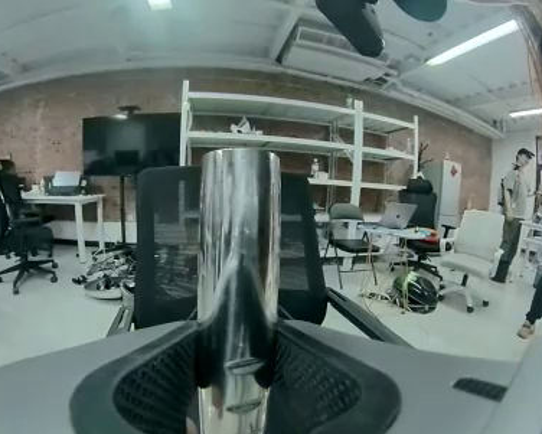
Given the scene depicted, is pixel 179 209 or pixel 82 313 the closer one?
pixel 179 209

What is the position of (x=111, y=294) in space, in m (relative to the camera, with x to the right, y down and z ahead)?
(-1.281, 0.652, 1.444)

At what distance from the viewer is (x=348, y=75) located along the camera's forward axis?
10.101 feet

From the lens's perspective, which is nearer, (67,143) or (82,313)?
(82,313)

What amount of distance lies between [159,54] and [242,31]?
1.282m

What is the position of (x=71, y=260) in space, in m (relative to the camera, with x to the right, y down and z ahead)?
(-2.488, 0.562, 2.050)

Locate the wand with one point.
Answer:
(240, 283)

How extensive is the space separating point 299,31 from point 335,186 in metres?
2.175

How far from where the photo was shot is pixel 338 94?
10.894ft

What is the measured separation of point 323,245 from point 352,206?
2.266 feet

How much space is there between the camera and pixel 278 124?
311.4cm

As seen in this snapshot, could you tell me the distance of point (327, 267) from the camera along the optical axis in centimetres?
270.7

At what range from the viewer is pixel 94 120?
2.078 m

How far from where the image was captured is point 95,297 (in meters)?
1.452

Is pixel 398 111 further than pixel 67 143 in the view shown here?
Yes

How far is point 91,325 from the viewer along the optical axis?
114.3 centimetres

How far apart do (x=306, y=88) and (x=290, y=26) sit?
106.9cm

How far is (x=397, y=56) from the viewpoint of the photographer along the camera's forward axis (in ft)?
9.282
